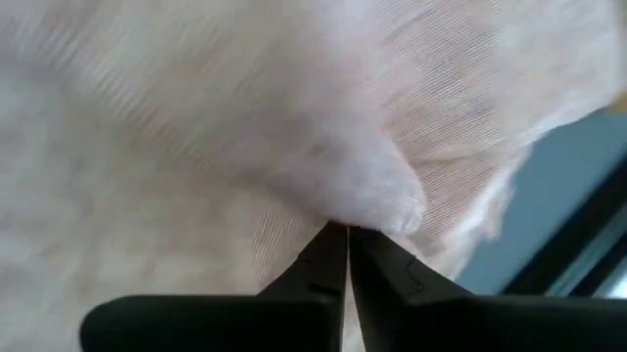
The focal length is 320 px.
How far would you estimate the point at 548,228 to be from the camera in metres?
0.21

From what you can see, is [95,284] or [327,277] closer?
[327,277]

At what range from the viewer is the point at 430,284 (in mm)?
62

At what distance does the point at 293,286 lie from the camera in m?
0.06

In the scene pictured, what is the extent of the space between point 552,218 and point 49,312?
10.36 inches

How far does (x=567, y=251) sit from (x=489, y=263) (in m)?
0.08

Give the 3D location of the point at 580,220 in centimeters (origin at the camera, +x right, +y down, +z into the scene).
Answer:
(18.6, 3.0, 21.9)

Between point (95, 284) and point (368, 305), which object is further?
point (95, 284)

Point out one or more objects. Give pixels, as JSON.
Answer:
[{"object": "shirt", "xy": [385, 207]}]

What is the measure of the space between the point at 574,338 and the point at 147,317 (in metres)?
0.05

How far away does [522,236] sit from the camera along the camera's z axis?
19.7 centimetres

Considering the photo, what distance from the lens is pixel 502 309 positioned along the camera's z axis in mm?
34

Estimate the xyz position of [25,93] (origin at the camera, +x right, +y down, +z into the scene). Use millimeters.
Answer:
(-80, -23, 87)

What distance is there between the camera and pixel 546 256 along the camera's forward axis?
214mm

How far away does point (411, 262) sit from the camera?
7.2cm

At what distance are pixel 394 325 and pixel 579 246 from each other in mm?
233

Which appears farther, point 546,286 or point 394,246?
point 546,286

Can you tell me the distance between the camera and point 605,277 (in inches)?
9.13
